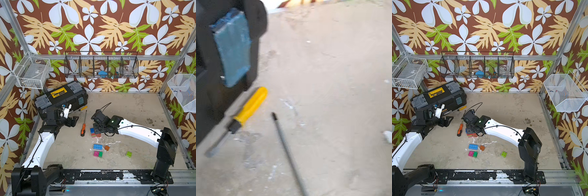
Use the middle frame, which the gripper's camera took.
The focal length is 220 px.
**how far away is the table at (362, 55) from the camera in this shot
Roughly is fine. Use a full sentence.**
Seen from the camera, the table at (362, 55) lies at a depth of 448 mm.

**How far is the table at (362, 55) located from the spot at (383, 90)? Roughly is fine. Use a full sentence.**
Taking depth into account, the table at (362, 55) and the spot at (383, 90) are 84 mm apart.

**Between the spot at (329, 123) and the spot at (305, 74), how much farther out is the latter? Roughly is fine. Use a full sentence.**
Compared with the spot at (329, 123), the spot at (305, 74) is farther from the lens by 56 mm.

